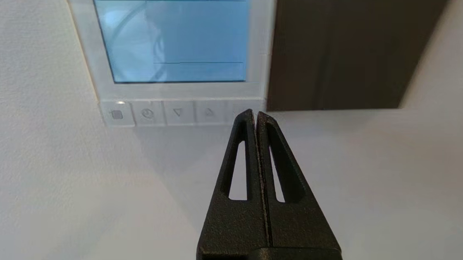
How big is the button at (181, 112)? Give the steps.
True span ≈ 1.6 cm
Opposite edges: (164, 113), (194, 112)
Span in the image = sqrt((194 - 164)^2 + (113 - 112)^2) = 30 px
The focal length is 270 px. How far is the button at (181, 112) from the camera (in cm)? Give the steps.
Depth = focal length * true span / span in the image = 270 * 1.6 / 30 = 14.4 cm
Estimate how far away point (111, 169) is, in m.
0.180
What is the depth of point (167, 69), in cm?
13.4
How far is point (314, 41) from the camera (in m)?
0.135
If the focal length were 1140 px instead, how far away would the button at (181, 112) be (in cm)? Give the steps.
Depth = focal length * true span / span in the image = 1140 * 1.6 / 30 = 60.8 cm
